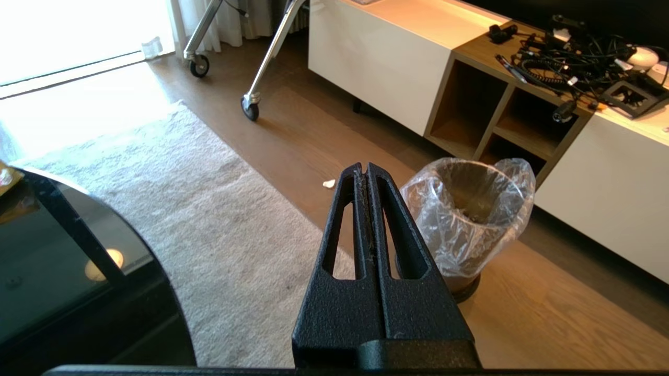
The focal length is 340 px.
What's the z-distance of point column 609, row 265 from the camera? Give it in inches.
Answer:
38.5 inches
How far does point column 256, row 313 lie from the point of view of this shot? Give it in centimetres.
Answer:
81.9 centimetres
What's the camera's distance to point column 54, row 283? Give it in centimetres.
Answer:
37.1 centimetres
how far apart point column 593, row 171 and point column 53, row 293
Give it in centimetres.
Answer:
103.6 centimetres
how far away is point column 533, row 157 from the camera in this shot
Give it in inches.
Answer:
40.9 inches
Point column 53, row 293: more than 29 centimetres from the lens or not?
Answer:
yes
